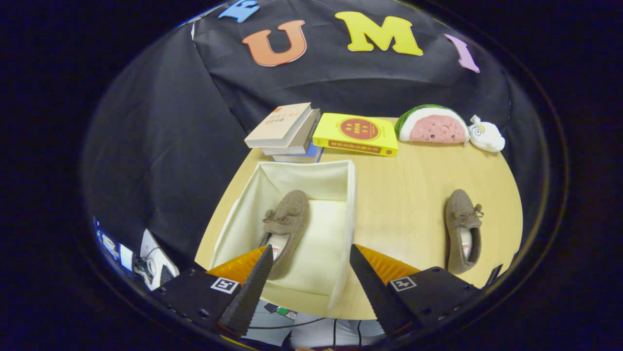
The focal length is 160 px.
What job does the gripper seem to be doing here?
It looks like it's putting a pair of shoes into a storage box.
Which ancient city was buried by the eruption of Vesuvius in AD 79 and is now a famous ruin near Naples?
That was Pompeii.
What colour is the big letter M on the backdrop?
The letter M is yellow.
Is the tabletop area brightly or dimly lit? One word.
Brightly
What is the distance between the camera and the yellow book located at 357,134? I need it in centimeters. Leave out the unit.
46.7
hey which is further back, the watermelon-slice plush located at 432,126 or the cream fabric storage box located at 336,181
watermelon-slice plush
Estimate the depth separation of the surface at 317,76 relative to the wooden table located at 404,195. I need it in centimeters. Leave out the unit.
25.1
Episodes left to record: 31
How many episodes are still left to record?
There are 31 episodes left to record.
Judging from the image, how far is the watermelon-slice plush located at 432,126 from the surface at 336,205? I need it in centimeters. Leave out the unit.
43.9
